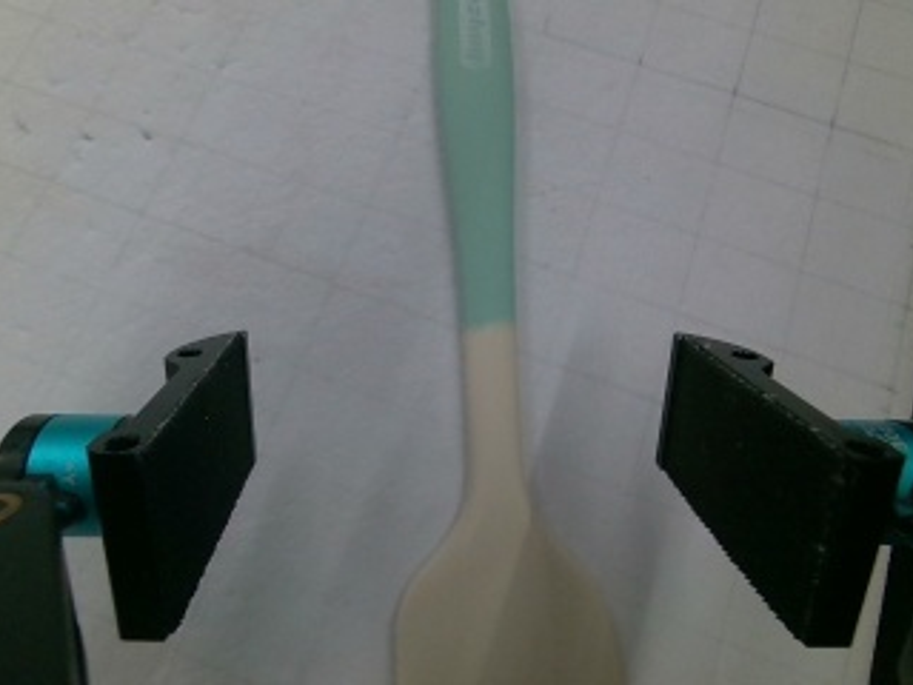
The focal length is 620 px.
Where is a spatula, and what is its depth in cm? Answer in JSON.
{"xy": [503, 620], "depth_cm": 11.4}
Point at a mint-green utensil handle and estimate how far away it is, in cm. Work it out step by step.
Location: (475, 67)
Edge pixels: (446, 164), (512, 164)
Apparent size = 512 - 446 = 66 px
True size ≈ 1.5 cm
Distance from the camera = focal length × true size / apparent size = 620 × 1.5 / 66 = 14.1 cm
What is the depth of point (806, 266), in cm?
13.5
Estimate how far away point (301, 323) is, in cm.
13.1
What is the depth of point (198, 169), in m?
0.141
